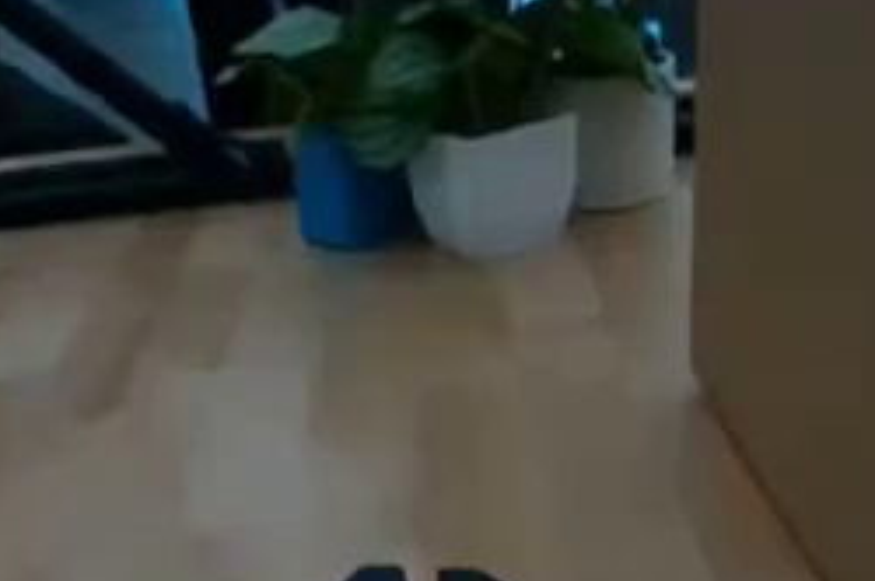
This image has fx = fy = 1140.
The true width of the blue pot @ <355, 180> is 0.06 m.
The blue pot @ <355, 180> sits 0.61 m from the camera.
